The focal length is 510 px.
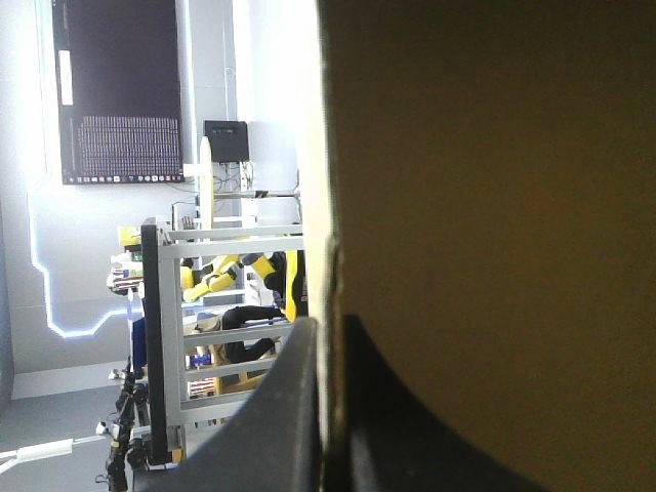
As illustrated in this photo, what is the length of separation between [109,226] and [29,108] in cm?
131.3

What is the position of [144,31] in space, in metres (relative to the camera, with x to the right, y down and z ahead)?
(-1.759, -1.857, 5.001)

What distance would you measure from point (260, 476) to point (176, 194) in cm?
545.6

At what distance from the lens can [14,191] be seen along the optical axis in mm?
4867

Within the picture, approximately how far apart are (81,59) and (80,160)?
94.9cm

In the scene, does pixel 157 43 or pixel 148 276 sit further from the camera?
pixel 157 43

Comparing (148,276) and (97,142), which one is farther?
(97,142)

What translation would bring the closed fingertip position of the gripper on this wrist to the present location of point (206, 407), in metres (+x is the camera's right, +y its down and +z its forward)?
(-0.417, 0.631, 1.688)

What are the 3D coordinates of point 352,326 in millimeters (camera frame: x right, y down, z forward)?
(6, 23, 109)

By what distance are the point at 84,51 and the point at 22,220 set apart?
172.6cm

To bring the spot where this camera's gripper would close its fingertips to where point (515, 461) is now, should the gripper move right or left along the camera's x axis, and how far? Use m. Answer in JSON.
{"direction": "right", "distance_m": 0.060}

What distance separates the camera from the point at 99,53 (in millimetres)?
4897

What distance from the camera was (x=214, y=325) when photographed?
4.251m

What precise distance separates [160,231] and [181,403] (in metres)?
0.623

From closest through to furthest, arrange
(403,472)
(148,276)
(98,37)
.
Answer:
(403,472) < (148,276) < (98,37)

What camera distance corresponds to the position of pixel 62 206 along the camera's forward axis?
5007mm

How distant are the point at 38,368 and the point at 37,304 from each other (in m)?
0.666

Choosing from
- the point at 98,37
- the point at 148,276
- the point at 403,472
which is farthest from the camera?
the point at 98,37

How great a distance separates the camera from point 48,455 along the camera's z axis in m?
2.183

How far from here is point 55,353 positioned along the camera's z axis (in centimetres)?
514.9

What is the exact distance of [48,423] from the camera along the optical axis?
4.913 meters

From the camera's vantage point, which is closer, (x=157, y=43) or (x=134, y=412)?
(x=134, y=412)

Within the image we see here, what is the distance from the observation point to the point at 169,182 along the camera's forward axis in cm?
524.9

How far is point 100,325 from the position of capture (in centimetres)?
523.7

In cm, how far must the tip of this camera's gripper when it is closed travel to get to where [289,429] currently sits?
4.8

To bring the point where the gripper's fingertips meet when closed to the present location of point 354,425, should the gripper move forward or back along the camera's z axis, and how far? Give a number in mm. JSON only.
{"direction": "back", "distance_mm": 45}

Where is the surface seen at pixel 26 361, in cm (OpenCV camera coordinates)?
(-294.8, 139.5, 507.4)
